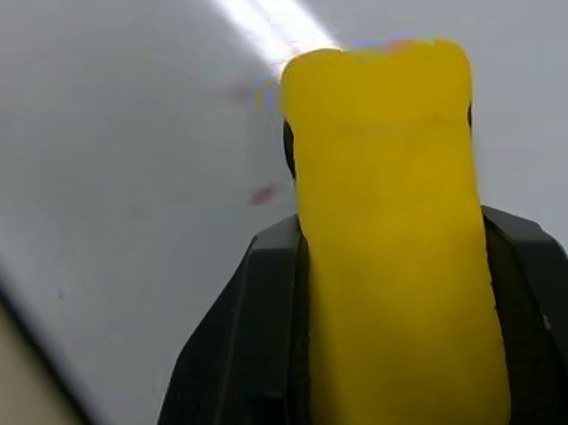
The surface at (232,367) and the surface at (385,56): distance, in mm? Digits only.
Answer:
57
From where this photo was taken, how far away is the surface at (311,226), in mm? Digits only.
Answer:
87
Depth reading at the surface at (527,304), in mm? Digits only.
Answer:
70
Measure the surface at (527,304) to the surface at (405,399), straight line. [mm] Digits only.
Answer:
21
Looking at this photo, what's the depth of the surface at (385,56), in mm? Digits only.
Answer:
95
